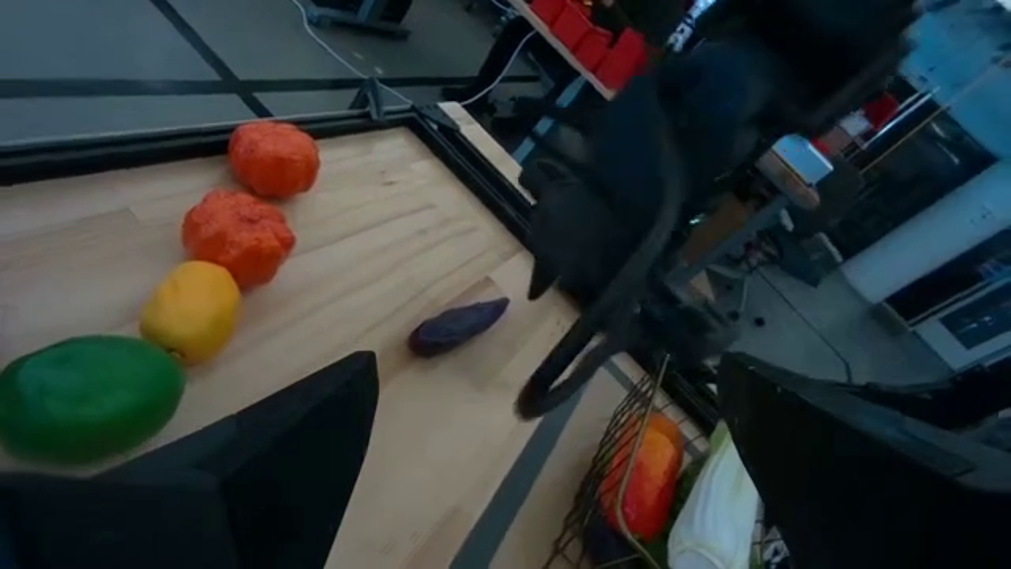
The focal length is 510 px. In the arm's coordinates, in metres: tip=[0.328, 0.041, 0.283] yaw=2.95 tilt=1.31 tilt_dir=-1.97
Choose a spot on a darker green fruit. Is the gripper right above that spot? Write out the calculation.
Darker green fruit: at (92, 389)
Going straight down, the gripper lands: below the picture
Error right in the picture: about -0.107 m
Error up in the picture: about 0.094 m
Picture right, in the arm's axes = (cos(yaw), sin(yaw)) = (cos(2.95), sin(2.95)) = (-0.982, 0.190)
Picture up, in the arm's axes = (-sin(yaw), cos(yaw)) = (-0.190, -0.982)
Move = error right * picture right + error up * picture up = -0.107 * (-0.982, 0.190) + 0.094 * (-0.190, -0.982) = (0.087, -0.113) m
Goal = tip + move = (0.328, 0.041) + (0.087, -0.113) = (0.415, -0.072) m
Length of the move = sqrt(0.087^2 + (-0.113)^2) = 0.143 m
Lined up (within 0.02 m)? 0.143 >= 0.02, so no
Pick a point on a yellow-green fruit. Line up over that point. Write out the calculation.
Yellow-green fruit: at (191, 308)
Going straight down, the gripper lands: below the picture
Error right in the picture: about -0.093 m
Error up in the picture: about 0.175 m
Picture right, in the arm's axes = (cos(yaw), sin(yaw)) = (cos(2.95), sin(2.95)) = (-0.982, 0.190)
Picture up, in the arm's axes = (-sin(yaw), cos(yaw)) = (-0.190, -0.982)
Move = error right * picture right + error up * picture up = -0.093 * (-0.982, 0.190) + 0.175 * (-0.190, -0.982) = (0.058, -0.190) m
Goal = tip + move = (0.328, 0.041) + (0.058, -0.190) = (0.386, -0.149) m
Length of the move = sqrt(0.058^2 + (-0.190)^2) = 0.199 m
Lined up before the move (within 0.02 m)? 0.199 >= 0.02, so no
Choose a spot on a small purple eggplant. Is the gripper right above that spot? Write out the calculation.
Small purple eggplant: at (462, 323)
Going straight down, the gripper lands: below the picture
Error right in the picture: about 0.111 m
Error up in the picture: about 0.304 m
Picture right, in the arm's axes = (cos(yaw), sin(yaw)) = (cos(2.95), sin(2.95)) = (-0.982, 0.190)
Picture up, in the arm's axes = (-sin(yaw), cos(yaw)) = (-0.190, -0.982)
Move = error right * picture right + error up * picture up = 0.111 * (-0.982, 0.190) + 0.304 * (-0.190, -0.982) = (-0.167, -0.277) m
Goal = tip + move = (0.328, 0.041) + (-0.167, -0.277) = (0.161, -0.236) m
Length of the move = sqrt((-0.167)^2 + (-0.277)^2) = 0.323 m
Lined up (within 0.02 m)? 0.323 >= 0.02, so no
